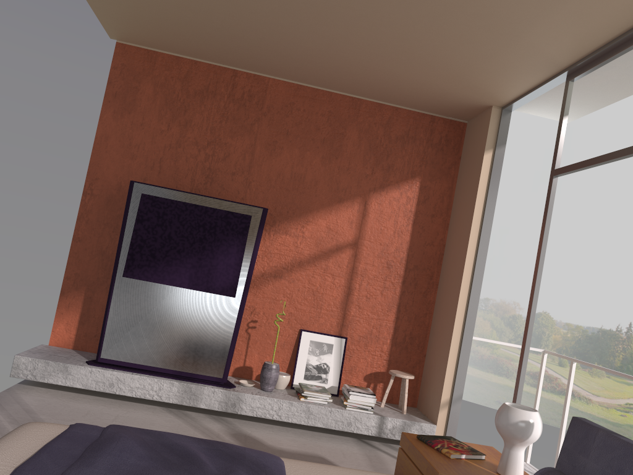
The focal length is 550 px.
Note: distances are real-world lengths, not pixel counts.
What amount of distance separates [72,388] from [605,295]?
62.4 feet

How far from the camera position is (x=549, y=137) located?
69.2 feet

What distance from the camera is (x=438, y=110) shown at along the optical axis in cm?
537

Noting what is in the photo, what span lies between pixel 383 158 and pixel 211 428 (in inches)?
116

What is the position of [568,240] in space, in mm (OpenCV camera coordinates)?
(9258, 125, 20146)

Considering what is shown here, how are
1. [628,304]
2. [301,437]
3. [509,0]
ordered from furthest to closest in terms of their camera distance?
[628,304]
[301,437]
[509,0]

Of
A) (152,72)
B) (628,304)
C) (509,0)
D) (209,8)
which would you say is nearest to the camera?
(509,0)

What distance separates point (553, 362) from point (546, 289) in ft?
8.64

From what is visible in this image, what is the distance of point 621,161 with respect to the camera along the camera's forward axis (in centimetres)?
1964

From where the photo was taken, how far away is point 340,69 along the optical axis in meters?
4.81

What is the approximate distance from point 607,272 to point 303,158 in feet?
57.6

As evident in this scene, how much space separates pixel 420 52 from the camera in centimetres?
415

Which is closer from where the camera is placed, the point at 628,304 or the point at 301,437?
the point at 301,437

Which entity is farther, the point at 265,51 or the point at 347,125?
the point at 347,125

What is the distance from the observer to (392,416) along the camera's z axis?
4.79 meters

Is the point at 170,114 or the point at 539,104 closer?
the point at 539,104

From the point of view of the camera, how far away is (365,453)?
177 inches

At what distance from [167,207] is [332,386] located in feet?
7.34

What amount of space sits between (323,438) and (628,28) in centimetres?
374

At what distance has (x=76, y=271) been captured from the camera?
5.02m

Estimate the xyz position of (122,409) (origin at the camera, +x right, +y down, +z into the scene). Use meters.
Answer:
(-1.56, 1.38, 4.40)

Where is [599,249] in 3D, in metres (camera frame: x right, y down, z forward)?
(10.09, 0.43, 19.56)

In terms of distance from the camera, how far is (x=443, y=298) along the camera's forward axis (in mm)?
5214
